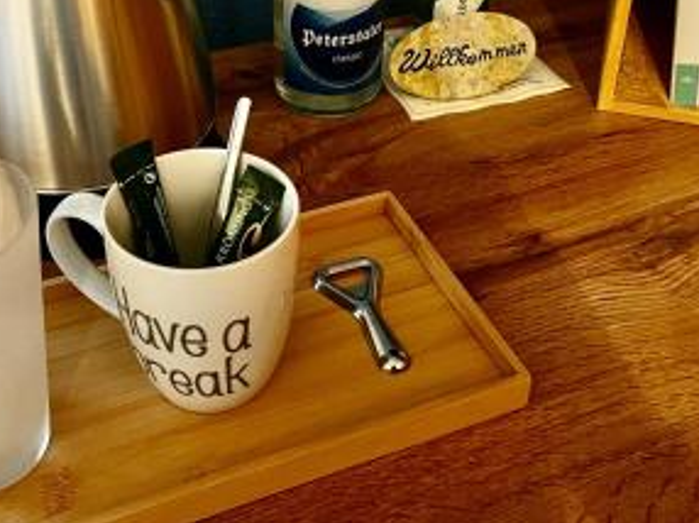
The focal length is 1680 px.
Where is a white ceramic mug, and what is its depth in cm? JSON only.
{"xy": [189, 304], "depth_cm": 76.6}
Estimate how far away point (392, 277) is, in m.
0.899
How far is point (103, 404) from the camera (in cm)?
82.3
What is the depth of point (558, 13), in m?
1.199
